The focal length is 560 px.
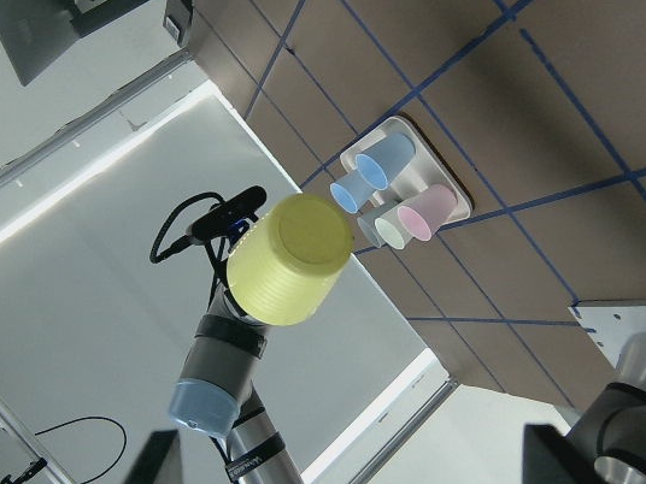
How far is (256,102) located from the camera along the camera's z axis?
138.2cm

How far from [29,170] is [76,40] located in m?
0.347

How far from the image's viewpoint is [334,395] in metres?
2.647

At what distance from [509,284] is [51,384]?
2043 mm

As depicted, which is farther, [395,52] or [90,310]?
[90,310]

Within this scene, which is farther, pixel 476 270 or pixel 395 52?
pixel 476 270

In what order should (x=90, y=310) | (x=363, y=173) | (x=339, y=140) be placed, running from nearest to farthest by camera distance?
(x=363, y=173)
(x=339, y=140)
(x=90, y=310)

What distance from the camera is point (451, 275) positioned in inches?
47.30

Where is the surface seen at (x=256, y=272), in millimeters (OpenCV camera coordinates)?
(-53, 24, 444)

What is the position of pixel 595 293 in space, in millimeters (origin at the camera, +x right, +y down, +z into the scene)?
(418, 79, 871)

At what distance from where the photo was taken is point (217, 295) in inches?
25.08

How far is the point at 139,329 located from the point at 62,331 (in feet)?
1.043

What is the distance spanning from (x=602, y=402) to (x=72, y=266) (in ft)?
7.235

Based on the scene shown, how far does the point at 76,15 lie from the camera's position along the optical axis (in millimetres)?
1246

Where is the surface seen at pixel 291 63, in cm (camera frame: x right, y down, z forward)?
(-6.4, -35.6, 111.3)

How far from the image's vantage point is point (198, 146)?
2.622 metres

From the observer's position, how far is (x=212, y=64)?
1435mm

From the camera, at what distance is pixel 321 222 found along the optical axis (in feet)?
1.426

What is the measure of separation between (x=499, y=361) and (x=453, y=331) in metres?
0.135

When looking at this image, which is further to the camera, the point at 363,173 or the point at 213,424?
the point at 363,173

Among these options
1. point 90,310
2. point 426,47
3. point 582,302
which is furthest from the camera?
point 90,310

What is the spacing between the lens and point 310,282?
0.429m

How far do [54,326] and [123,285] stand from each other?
0.327 m
